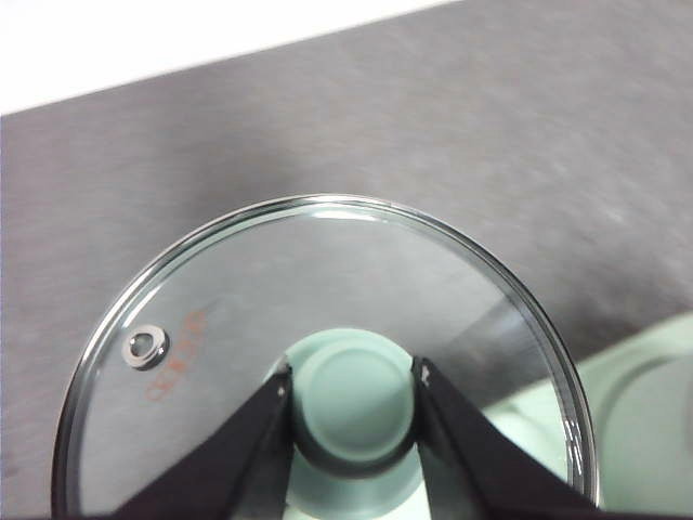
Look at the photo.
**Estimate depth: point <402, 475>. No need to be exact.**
4 inches

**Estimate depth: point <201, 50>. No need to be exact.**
18 inches

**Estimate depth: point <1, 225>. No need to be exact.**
15 inches

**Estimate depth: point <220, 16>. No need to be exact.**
17 inches

